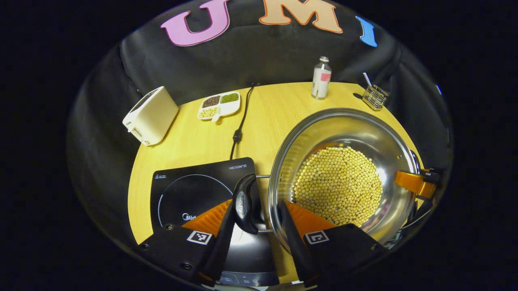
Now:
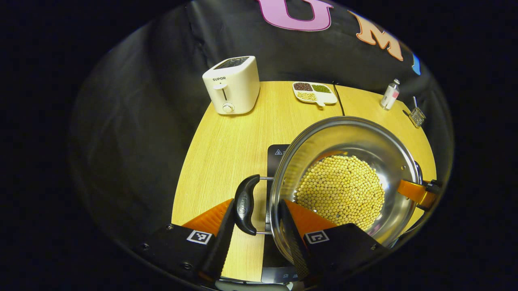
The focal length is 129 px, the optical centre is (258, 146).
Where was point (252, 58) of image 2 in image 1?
[159, 90]
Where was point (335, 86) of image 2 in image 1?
[253, 89]
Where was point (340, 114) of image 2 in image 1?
[238, 122]
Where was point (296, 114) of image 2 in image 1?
[193, 135]
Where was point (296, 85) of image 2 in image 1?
[205, 102]
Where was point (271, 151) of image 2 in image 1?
[154, 176]
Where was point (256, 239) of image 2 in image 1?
hidden
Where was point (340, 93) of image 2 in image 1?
[255, 95]
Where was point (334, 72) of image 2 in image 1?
[250, 74]
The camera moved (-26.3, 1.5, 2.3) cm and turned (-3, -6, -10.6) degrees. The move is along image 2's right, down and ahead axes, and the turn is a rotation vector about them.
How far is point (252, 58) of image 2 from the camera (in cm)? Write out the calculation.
Match in image 1: (159, 90)
Lens distortion: too large to triangulate
Depth by eye ≈ 33.3 cm
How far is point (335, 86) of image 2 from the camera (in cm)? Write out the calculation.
Match in image 1: (253, 89)
Lens distortion: too large to triangulate
Depth by eye ≈ 45.0 cm
